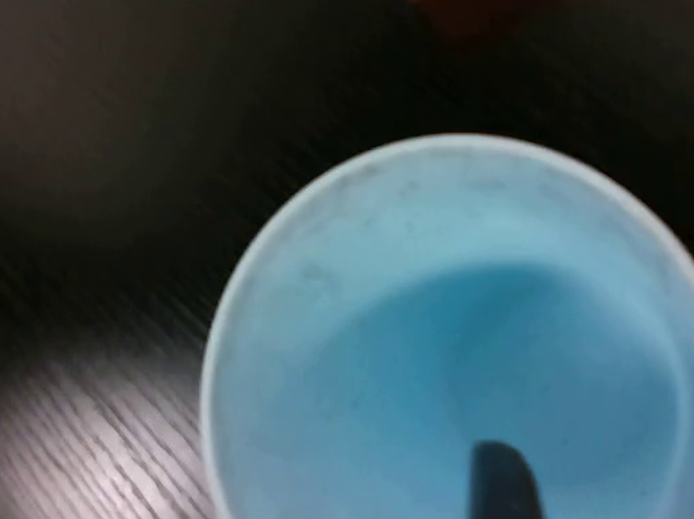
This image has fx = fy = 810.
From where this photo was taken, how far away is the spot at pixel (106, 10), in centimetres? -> 30.4 centimetres
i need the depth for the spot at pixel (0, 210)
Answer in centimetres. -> 31.2 centimetres
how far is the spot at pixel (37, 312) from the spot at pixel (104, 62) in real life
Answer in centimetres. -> 9.5 centimetres
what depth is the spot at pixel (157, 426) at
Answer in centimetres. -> 27.0 centimetres
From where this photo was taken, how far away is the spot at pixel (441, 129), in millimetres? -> 246 millimetres
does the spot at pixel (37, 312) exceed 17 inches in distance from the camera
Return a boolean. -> false
